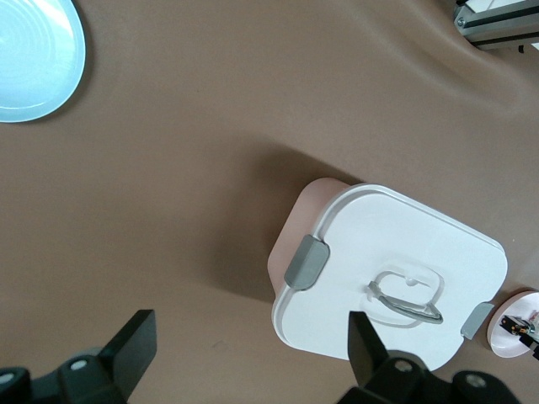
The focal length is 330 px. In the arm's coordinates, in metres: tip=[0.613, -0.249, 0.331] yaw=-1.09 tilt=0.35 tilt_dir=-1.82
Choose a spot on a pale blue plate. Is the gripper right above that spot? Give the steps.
Pale blue plate: at (42, 35)
Spot straight below the gripper: (203, 179)
Offset right in the image ≈ -0.164 m
Offset up in the image ≈ 0.185 m
Image right, in the arm's axes = (cos(yaw), sin(yaw)) = (cos(-1.09), sin(-1.09)) = (0.462, -0.887)
Image up, in the arm's axes = (-sin(yaw), cos(yaw)) = (0.887, 0.462)
Move = offset right × image right + offset up × image up = -0.164 × (0.462, -0.887) + 0.185 × (0.887, 0.462) = (0.088, 0.231) m
New position = tip + move = (0.613, -0.249) + (0.088, 0.231) = (0.701, -0.018) m
Length of the move = √(0.088² + 0.231²) = 0.247 m
Lined up (within 0.02 m)? 0.247 ≥ 0.02, so no
